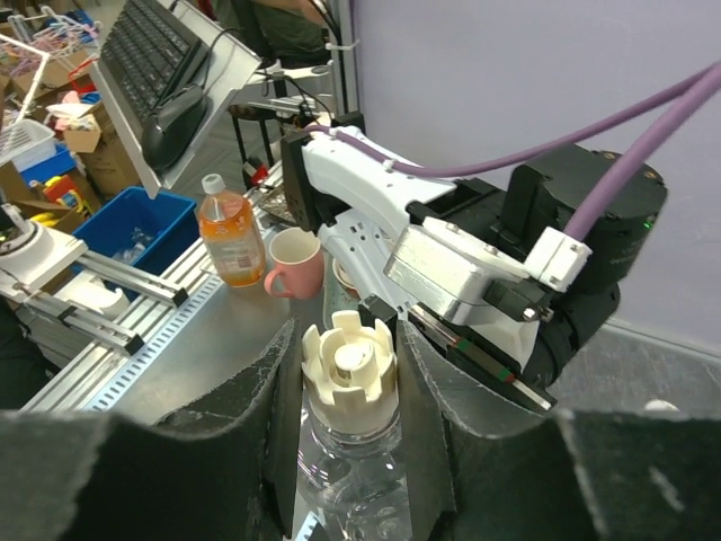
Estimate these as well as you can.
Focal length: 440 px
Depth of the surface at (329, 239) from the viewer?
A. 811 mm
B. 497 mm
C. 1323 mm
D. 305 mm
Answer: B.
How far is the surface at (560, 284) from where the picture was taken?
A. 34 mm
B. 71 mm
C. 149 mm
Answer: C.
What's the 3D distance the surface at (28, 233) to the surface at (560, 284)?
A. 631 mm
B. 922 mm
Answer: B.
